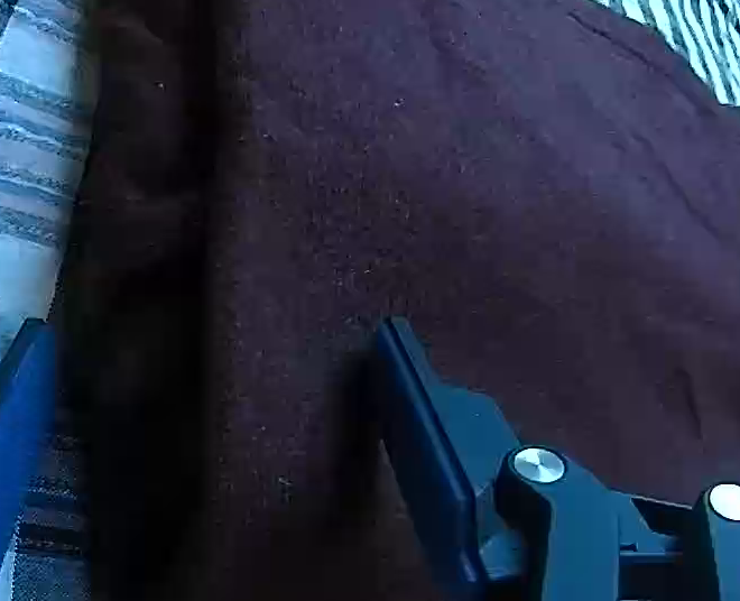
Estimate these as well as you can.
The camera is separated from the spot at pixel x=569, y=108 by 0.217m.
From the camera's viewpoint, the closer of the spot at pixel x=669, y=247 and the spot at pixel x=283, y=79 is the spot at pixel x=283, y=79.
In camera coordinates, the spot at pixel x=580, y=22 has a depth of 0.267m.
As the crow flies, the spot at pixel x=669, y=247 to the spot at pixel x=401, y=569 is 0.166m.
The estimated depth of the spot at pixel x=401, y=569 from the camera is 0.127m.
